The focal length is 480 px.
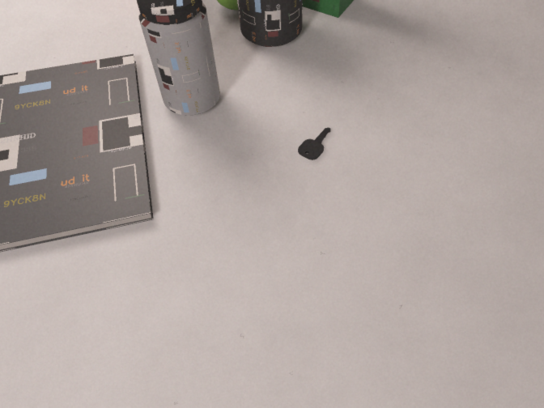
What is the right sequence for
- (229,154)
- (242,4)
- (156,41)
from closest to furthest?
(156,41)
(229,154)
(242,4)

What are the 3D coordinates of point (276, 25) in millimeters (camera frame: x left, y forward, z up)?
(-6, 592, 219)

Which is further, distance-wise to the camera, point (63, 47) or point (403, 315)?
point (63, 47)

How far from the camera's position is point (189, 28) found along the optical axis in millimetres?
463

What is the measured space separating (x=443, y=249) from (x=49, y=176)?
391mm

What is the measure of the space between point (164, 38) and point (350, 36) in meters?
0.273

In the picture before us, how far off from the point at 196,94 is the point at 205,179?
0.098 m

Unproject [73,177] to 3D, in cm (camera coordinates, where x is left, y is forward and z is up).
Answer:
(19.8, 49.1, 2.6)

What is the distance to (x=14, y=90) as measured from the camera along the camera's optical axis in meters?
0.573

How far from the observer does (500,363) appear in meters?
0.374

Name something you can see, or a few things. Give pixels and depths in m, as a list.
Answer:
- key [313, 146]: 0.514 m
- book [57, 157]: 0.508 m

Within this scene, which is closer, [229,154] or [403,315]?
[403,315]

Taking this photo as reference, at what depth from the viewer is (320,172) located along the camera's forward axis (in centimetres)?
49.7

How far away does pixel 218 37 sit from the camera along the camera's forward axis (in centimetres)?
63.9

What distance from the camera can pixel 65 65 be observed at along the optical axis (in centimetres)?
59.6

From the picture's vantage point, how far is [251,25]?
60.0 centimetres

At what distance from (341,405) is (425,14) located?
53.3 centimetres

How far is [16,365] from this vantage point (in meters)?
0.393
